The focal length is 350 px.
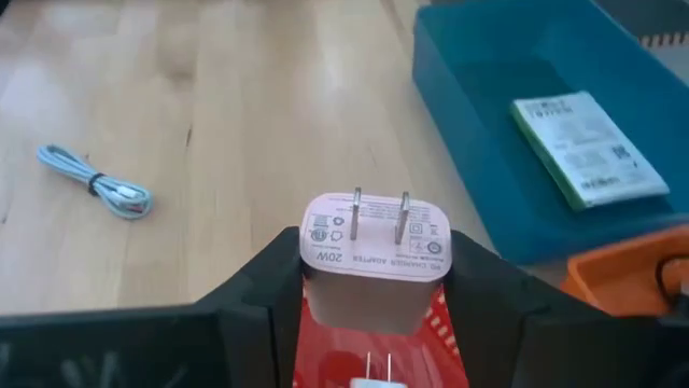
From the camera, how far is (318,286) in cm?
9.9

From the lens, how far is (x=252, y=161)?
0.311m

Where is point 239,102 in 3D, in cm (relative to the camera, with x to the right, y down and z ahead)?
(-10.6, -9.0, 35.1)

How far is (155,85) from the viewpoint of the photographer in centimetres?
36.2

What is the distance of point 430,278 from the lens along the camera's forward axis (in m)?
0.089

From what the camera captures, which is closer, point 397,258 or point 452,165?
point 397,258

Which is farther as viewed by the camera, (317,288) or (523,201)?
(523,201)

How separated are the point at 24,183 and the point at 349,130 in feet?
0.929

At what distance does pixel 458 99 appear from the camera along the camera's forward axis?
278 millimetres

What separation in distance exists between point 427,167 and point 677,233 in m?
0.172

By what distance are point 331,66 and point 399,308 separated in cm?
33.3

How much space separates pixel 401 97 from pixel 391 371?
25.6 cm

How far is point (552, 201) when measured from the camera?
296 mm

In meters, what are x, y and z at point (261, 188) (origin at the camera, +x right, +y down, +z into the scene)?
(-0.071, -0.004, 0.295)

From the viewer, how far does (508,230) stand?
244mm

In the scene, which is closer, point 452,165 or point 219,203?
point 219,203

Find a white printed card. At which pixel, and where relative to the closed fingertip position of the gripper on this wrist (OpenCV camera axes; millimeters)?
[581, 146], offset (202, -60, 199)

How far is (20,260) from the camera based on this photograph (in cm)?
25.4
